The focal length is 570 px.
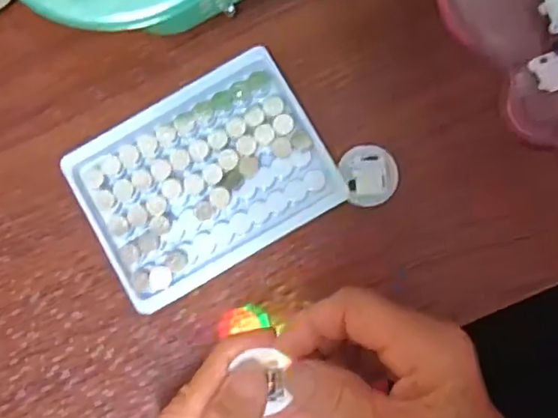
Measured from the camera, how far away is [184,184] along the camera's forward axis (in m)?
0.31

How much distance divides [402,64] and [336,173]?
0.07 m

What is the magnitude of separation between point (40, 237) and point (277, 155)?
0.472 feet

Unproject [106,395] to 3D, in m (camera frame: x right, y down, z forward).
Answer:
(-0.095, 0.103, 0.315)

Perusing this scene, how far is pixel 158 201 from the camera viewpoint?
31.0 centimetres

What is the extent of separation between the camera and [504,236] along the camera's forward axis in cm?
31.1

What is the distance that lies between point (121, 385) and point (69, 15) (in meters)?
0.20

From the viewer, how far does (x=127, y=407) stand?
31.8cm

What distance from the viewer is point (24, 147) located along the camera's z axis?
0.34 meters

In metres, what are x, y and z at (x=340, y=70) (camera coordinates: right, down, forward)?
(0.036, -0.080, 0.331)

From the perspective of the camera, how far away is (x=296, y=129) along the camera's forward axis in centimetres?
31.0

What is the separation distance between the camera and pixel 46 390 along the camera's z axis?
0.32 metres

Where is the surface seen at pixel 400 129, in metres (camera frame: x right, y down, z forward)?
(0.068, -0.044, 0.321)

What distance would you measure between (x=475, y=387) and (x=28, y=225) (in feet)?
0.82

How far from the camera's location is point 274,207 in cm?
31.2

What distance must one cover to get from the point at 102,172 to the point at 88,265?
0.06 m

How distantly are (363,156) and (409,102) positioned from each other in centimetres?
4.4

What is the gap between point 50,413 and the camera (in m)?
0.32
